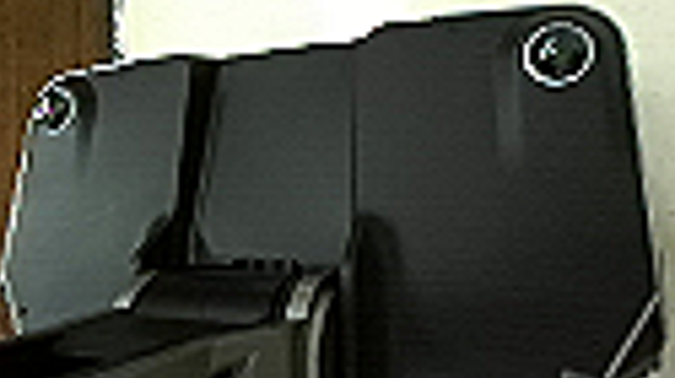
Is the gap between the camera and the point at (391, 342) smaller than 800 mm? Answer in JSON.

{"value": true}

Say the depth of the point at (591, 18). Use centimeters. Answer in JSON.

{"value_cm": 40.8}

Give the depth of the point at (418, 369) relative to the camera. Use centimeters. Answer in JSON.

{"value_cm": 36.8}

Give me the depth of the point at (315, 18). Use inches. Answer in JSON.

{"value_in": 30.8}

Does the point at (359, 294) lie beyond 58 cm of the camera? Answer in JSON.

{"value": false}

